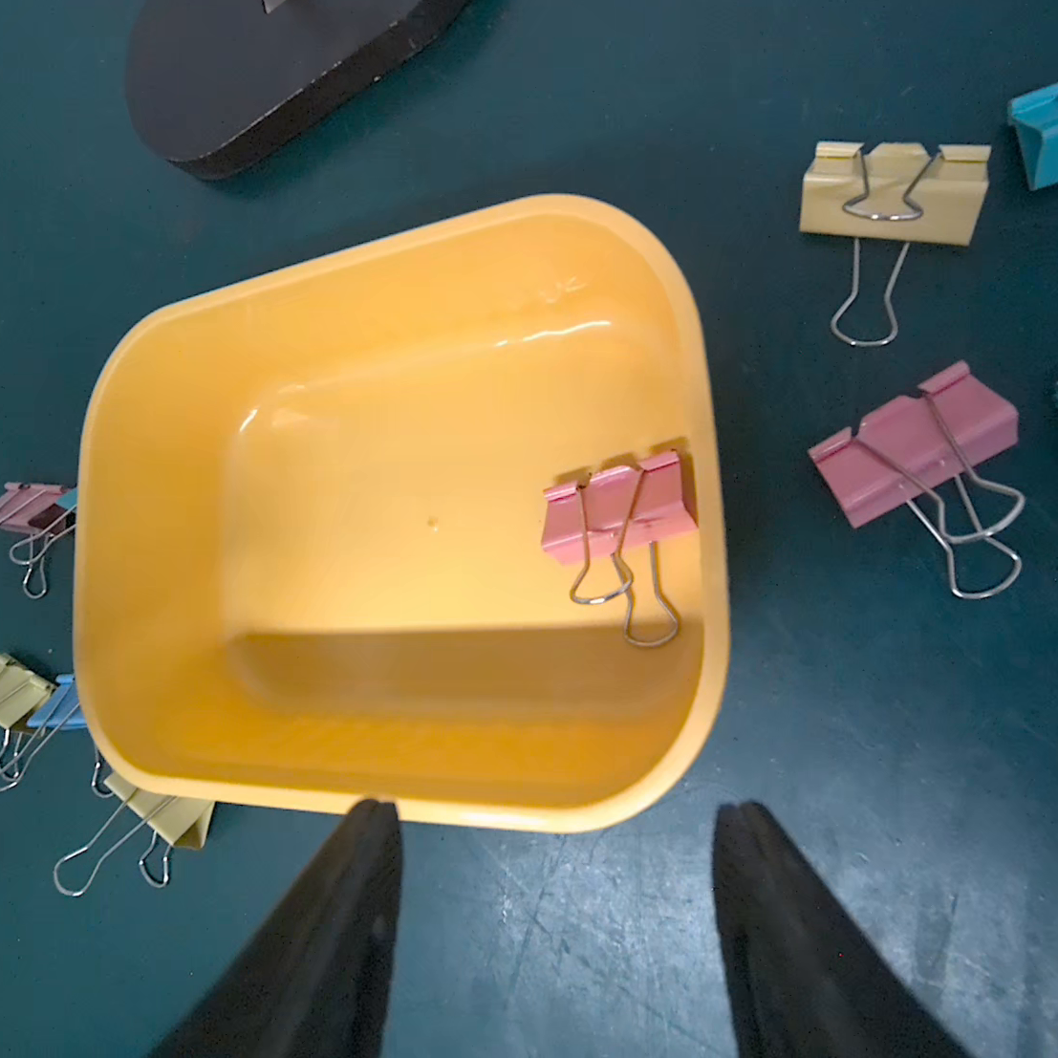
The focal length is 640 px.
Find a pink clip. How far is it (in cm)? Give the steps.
Pixel: (901, 430)
Opposite edges: (893, 399), (941, 482)
Apparent span = sqrt((941 - 893)^2 + (482 - 399)^2) = 96 px
Actual span ≈ 2.8 cm
Depth = focal length * actual span / apparent span = 640 * 2.8 / 96 = 18.7 cm
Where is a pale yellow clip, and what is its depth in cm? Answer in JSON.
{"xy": [953, 187], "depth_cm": 19.6}
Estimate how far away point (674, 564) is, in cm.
22.9
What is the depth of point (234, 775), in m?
0.218
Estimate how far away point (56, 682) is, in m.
0.350
